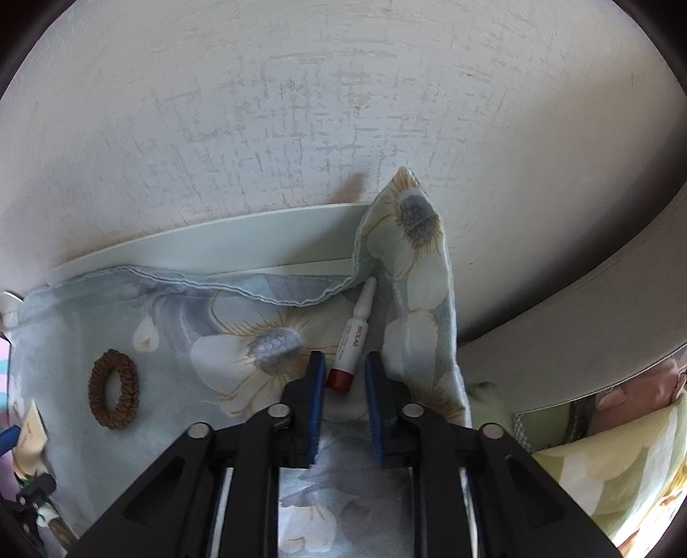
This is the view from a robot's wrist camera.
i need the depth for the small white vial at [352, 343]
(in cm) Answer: 11.6
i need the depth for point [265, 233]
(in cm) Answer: 13.8
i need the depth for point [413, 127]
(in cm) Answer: 10.6
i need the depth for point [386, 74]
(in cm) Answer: 8.0
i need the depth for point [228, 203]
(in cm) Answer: 13.0
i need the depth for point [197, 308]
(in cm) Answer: 13.4
